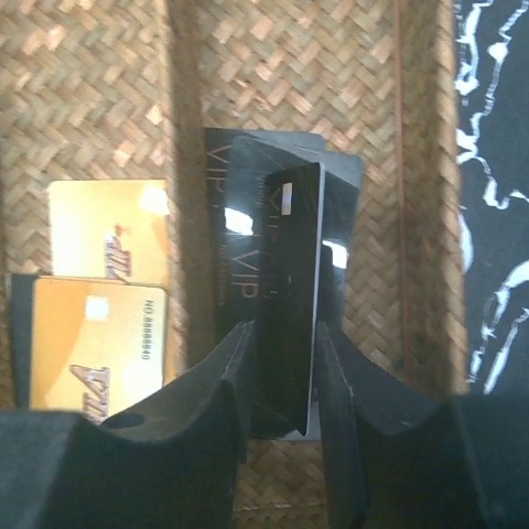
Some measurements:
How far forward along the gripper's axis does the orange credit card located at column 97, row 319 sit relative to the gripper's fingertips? about 2.9 centimetres
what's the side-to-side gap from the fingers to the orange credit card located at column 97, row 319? left 7.7 centimetres
